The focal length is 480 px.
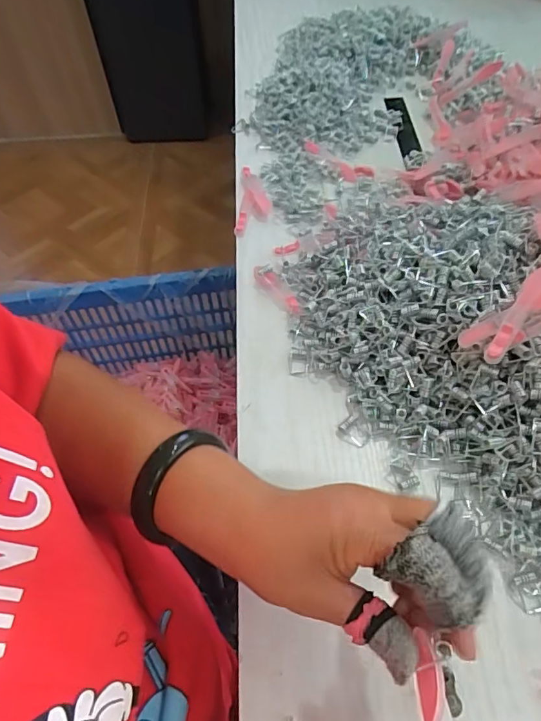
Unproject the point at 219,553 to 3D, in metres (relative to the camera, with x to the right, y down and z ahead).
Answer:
(-0.026, 0.097, 0.235)

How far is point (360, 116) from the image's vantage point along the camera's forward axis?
24.07 inches

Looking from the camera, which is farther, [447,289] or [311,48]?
[311,48]

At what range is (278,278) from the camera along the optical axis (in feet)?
1.459

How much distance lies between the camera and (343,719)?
24.5 cm

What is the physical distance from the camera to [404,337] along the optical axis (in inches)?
14.49

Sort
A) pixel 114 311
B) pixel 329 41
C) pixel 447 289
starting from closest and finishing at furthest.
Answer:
1. pixel 447 289
2. pixel 329 41
3. pixel 114 311

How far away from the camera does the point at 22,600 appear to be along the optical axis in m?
0.206

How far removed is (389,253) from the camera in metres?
0.402

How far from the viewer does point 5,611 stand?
7.87 inches

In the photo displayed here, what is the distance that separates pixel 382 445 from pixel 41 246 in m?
1.645

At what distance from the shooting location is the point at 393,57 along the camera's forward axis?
0.702m

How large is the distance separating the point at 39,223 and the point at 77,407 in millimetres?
1650

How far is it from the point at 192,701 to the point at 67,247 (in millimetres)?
1589

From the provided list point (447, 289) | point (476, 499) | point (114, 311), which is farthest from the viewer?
point (114, 311)

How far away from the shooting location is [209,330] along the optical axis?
106.6 centimetres

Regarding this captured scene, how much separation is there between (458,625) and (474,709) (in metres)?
0.108

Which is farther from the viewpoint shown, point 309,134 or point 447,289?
point 309,134

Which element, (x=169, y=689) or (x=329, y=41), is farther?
(x=329, y=41)

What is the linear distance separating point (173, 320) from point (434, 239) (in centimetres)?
69.5

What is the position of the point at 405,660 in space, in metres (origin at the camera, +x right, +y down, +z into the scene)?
(0.057, 0.127, 0.193)

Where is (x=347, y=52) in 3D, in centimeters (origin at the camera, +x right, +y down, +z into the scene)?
(10.3, -40.5, 67.8)

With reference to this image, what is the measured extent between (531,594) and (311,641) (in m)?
0.137
